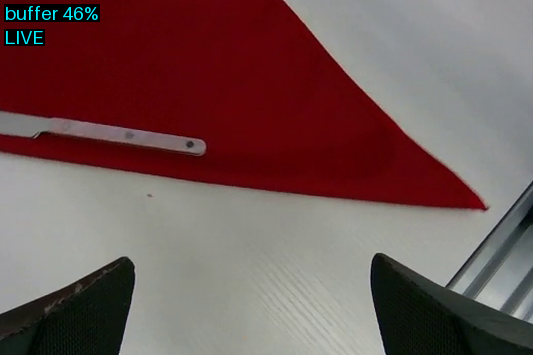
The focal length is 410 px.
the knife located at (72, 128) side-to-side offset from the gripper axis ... 0.136 m left
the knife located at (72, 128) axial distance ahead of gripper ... 0.166 m
